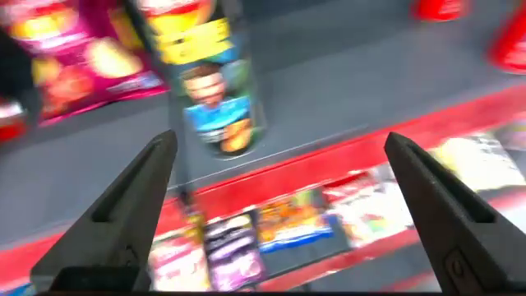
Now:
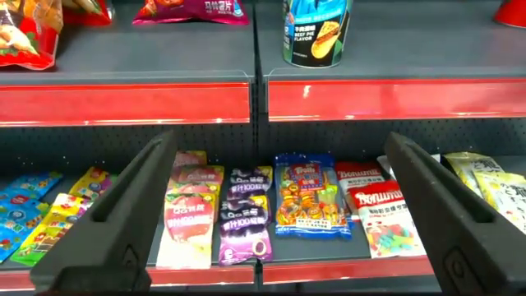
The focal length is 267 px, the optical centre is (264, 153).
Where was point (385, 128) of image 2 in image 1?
hidden
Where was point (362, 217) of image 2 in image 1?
[337, 211]
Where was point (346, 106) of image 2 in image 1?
[277, 189]
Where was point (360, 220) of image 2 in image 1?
[335, 214]
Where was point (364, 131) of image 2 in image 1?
hidden
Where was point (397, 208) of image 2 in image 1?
[368, 196]
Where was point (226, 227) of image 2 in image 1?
[214, 257]
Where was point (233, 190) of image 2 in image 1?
hidden
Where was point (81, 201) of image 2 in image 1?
hidden
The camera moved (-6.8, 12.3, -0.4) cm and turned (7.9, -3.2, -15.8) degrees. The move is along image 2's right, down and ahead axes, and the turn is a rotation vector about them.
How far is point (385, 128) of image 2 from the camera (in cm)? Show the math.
In image 1: hidden, so can't triangulate
Depth by eye ~ 70.1 cm
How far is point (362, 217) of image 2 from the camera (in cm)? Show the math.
In image 1: (337, 211)
Lens distortion: small
With the camera's turn undone = (337, 211) rotated by (-7.9, 3.2, 15.8) degrees = (332, 273)
Disparity in y = 273 - 217 = 56 px
Pixels from centre = 273 - 153 = 120 px
Depth = (focal length * move down - pixels from centre * move ahead) / disparity = (267 * 12.3 - 120 * (-0.4)) / 56 = (3284.1 - (-48)) / 56 = 3332.1 / 56 = 59.5 cm
